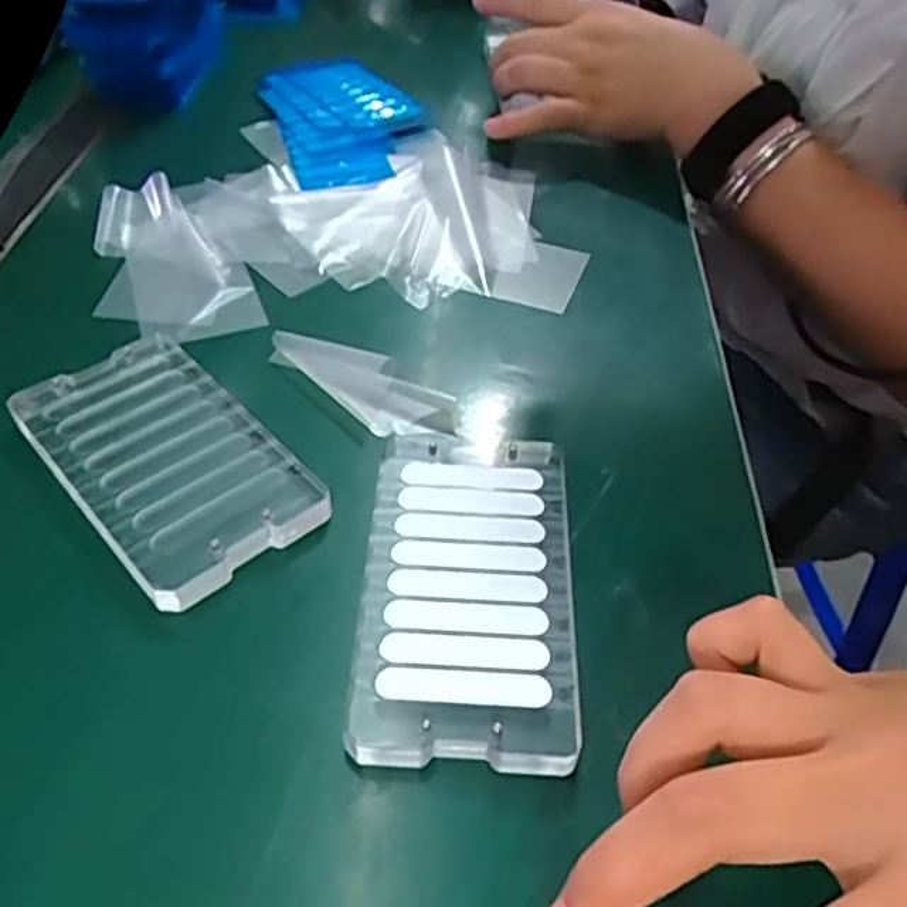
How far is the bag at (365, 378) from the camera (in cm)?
34.6
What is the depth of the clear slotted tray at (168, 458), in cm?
31.0
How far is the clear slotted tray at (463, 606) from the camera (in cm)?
27.6
